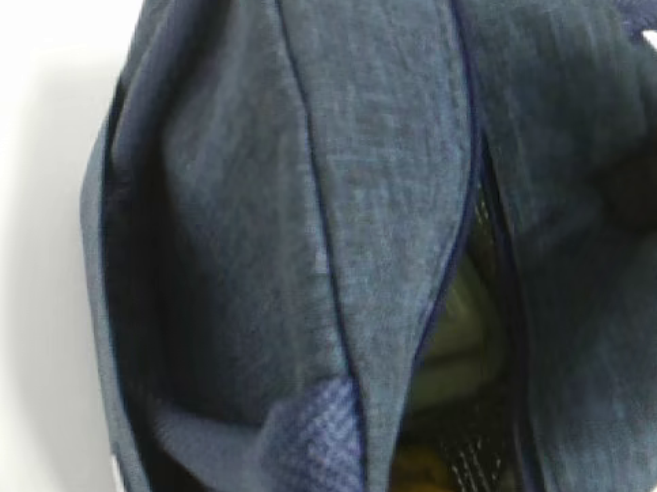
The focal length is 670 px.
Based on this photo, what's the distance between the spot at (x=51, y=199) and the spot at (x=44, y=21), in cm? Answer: 7.6 centimetres.
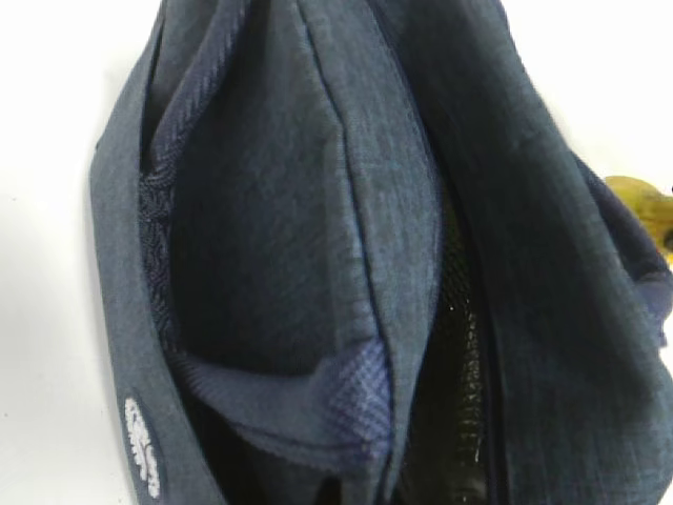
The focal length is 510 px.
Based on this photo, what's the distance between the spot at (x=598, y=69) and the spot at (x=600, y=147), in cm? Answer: 5.6 centimetres.
